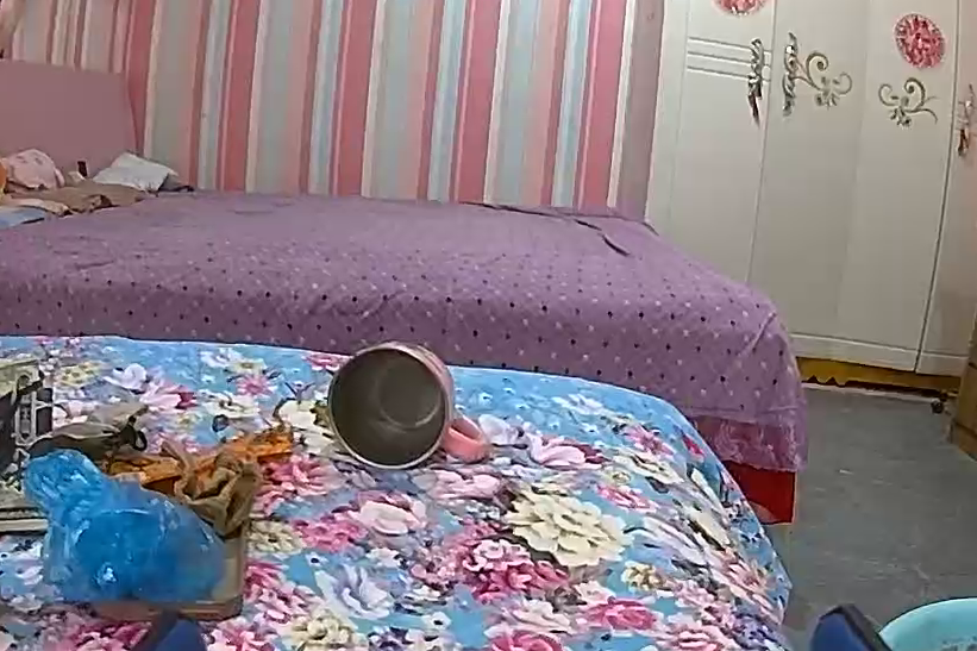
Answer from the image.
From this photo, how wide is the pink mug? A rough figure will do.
approximately 8 cm
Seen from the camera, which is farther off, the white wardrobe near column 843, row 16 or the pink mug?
the white wardrobe
